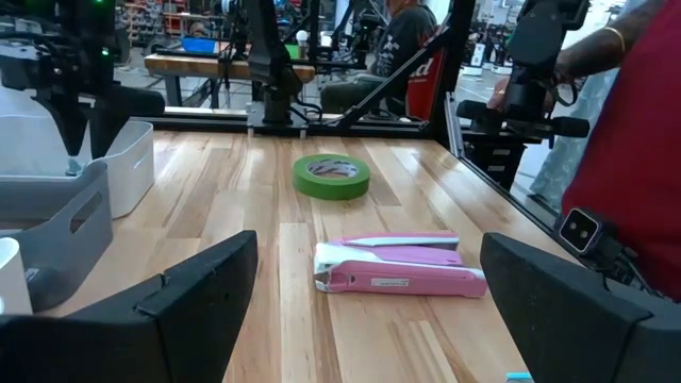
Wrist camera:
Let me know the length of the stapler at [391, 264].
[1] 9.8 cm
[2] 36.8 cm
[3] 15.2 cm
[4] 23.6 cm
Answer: 3
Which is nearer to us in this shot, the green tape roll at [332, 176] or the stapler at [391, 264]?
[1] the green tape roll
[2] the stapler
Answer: 2
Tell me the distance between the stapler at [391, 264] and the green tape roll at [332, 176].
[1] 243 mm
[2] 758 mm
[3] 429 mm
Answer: 1
